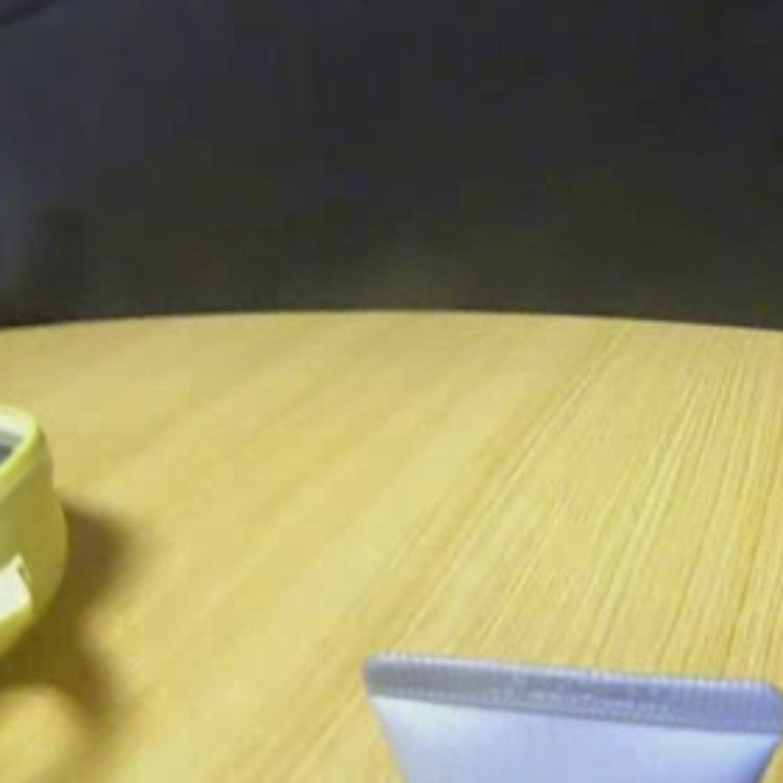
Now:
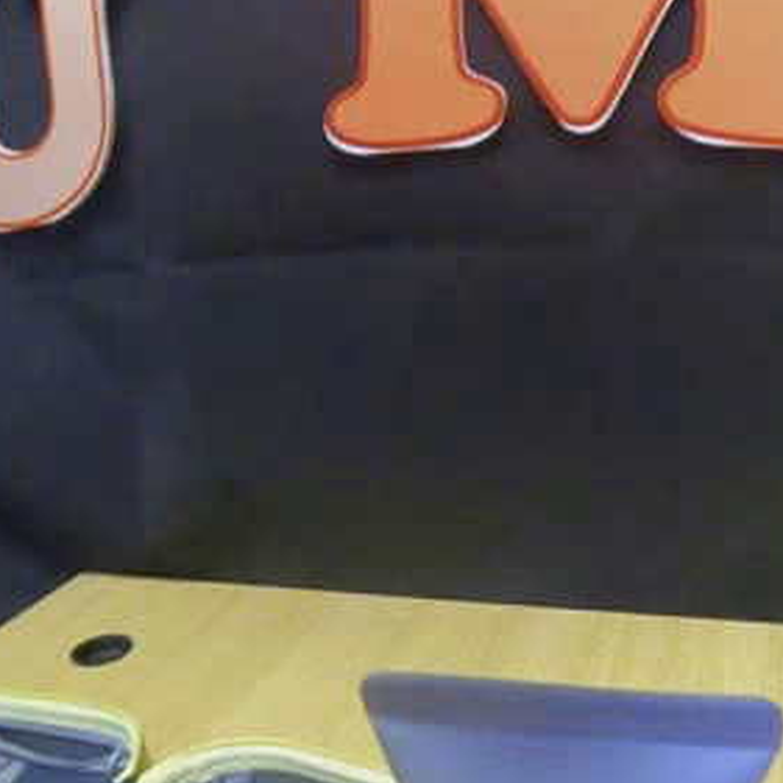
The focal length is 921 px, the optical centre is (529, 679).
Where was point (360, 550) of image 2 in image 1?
[179, 265]
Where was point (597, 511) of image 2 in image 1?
[384, 190]
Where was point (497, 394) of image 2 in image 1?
[270, 86]
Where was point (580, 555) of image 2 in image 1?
[377, 241]
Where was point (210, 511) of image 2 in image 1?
[51, 248]
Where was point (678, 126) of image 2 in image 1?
out of view
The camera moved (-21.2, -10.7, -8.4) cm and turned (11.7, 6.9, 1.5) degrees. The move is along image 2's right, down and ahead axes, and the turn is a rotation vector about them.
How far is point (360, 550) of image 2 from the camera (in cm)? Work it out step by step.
In image 1: (179, 265)
Lens distortion: too large to triangulate
Estimated depth ≈ 69.5 cm
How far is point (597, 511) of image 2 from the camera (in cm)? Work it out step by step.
In image 1: (384, 190)
Lens distortion: too large to triangulate
Estimated depth ≈ 63.6 cm
